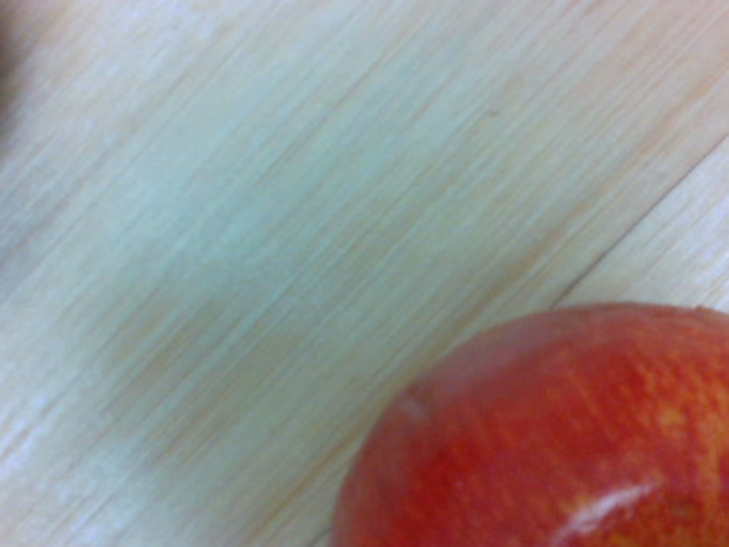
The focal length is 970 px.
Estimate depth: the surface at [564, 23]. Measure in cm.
14.5 cm
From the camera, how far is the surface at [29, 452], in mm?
150 mm
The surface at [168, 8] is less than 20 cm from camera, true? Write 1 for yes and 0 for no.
1
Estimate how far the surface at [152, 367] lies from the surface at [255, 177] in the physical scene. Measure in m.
0.033 m
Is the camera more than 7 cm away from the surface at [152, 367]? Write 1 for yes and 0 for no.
1
